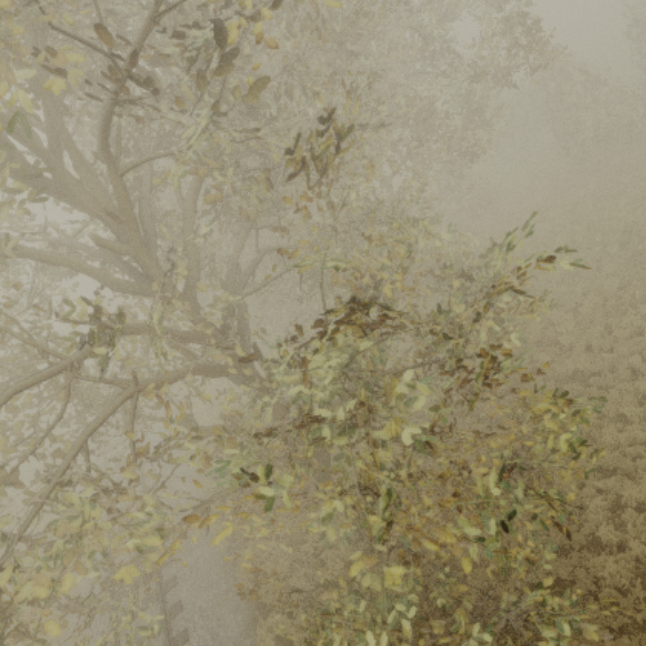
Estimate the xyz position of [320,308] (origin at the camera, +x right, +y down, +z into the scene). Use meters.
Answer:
(0.03, -0.57, 21.84)

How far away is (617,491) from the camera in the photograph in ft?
35.0

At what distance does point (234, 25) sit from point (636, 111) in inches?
1021

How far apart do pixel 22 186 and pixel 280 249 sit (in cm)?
417

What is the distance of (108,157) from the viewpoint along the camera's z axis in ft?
23.9

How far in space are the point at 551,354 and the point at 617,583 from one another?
7.61 meters

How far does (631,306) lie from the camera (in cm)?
1531

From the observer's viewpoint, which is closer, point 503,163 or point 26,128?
point 26,128

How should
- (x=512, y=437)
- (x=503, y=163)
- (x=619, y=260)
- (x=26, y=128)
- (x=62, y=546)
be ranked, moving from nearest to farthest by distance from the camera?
(x=26, y=128) → (x=512, y=437) → (x=62, y=546) → (x=619, y=260) → (x=503, y=163)

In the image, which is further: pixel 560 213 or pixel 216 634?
pixel 560 213

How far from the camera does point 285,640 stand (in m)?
12.1

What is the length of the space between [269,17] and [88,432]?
5.80 metres

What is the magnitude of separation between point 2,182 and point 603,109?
24280 mm

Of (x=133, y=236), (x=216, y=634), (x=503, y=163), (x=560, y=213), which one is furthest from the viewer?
(x=503, y=163)

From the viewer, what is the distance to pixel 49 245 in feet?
39.5

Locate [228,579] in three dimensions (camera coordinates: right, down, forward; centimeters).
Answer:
(-266, 744, 1419)

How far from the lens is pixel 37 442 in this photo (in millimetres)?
7834

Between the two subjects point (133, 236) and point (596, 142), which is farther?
point (596, 142)

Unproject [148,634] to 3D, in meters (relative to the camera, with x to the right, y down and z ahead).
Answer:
(-3.25, 5.93, 9.42)

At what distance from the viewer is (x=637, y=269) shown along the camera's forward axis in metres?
16.2

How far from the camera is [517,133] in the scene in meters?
29.8

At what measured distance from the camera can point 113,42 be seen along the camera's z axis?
4905 millimetres
